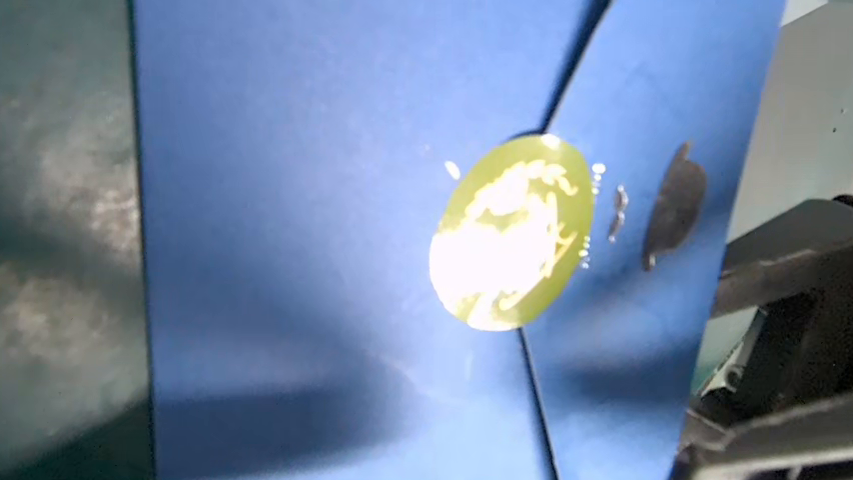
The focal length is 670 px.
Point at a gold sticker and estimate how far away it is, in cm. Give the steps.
Location: (513, 232)
Edges: (463, 321), (565, 143)
Size in the image = sqrt((565 - 463)^2 + (321 - 143)^2) = 205 px
Actual size: about 3.3 cm
Depth = focal length * actual size / size in the image = 670 * 3.3 / 205 = 10.8 cm
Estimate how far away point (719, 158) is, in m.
0.131
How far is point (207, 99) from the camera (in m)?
0.079
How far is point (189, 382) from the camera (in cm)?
9.0
